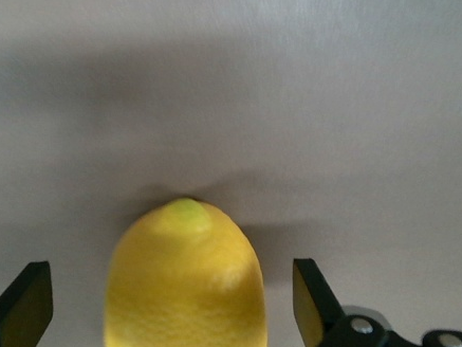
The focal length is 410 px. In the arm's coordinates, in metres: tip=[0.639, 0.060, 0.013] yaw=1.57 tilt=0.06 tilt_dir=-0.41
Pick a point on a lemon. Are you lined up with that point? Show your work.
Lemon: pixel (183, 296)
Going straight down, the gripper lands at: (172, 267)
Error right in the image ≈ 0.006 m
Error up in the image ≈ 0.007 m (measured in the arm's xy plane; from this camera angle, the point appears below the landing spot)
Image right, in the arm's axes = (cos(yaw), sin(yaw)) = (cos(1.57), sin(1.57)) = (0.001, 1.000)
Image up, in the arm's axes = (-sin(yaw), cos(yaw)) = (-1.000, 0.001)
Move = error right × image right + error up × image up = 0.006 × (0.001, 1.000) + 0.007 × (-1.000, 0.001) = (-0.007, 0.006) m
Goal = tip + move = (0.639, 0.060) + (-0.007, 0.006) = (0.632, 0.066) m
Length of the move = √((-0.007)² + 0.006²) = 0.009 m
Lined up (within 0.02 m)? 0.009 < 0.02, so yes
